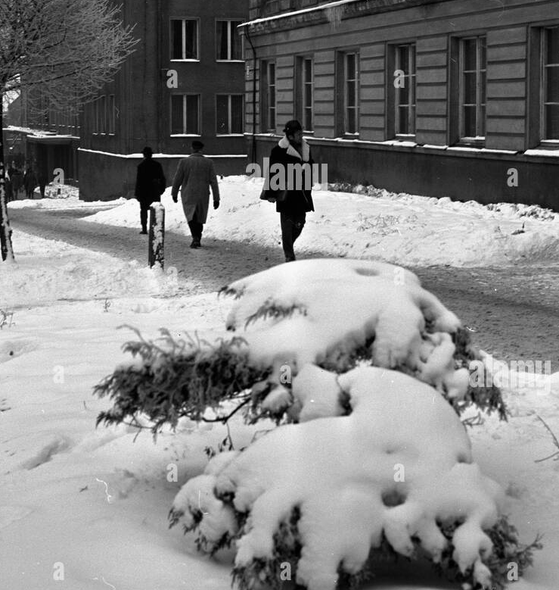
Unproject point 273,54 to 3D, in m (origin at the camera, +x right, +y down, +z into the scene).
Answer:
(-0.17, -6.81, 32.60)

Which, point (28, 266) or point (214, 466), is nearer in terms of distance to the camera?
point (214, 466)

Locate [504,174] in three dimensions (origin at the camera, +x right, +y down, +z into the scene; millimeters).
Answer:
(4096, -2190, 21076)

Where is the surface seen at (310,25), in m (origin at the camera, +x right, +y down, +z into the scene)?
(0.80, -6.98, 29.78)

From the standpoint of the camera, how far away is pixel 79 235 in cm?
2369

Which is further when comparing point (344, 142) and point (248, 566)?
point (344, 142)

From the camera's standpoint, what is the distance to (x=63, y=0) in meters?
17.4

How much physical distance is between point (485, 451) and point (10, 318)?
6084mm

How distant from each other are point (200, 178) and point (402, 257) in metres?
3.54

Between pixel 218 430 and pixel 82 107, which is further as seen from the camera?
pixel 82 107

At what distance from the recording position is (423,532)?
4.25 metres

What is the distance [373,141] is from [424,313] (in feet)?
72.4

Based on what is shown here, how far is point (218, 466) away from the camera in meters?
4.59

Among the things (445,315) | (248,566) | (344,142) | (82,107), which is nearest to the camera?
(248,566)

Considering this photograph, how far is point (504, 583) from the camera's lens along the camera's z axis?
4314 mm

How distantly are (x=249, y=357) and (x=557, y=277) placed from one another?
32.7ft

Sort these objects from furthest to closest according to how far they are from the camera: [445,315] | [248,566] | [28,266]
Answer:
[28,266], [445,315], [248,566]

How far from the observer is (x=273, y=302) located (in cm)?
483

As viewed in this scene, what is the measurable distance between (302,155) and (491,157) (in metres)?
8.74

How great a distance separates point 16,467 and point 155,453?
75 centimetres

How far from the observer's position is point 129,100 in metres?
46.0

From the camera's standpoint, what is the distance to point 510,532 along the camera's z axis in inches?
174

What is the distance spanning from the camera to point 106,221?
29.0 meters
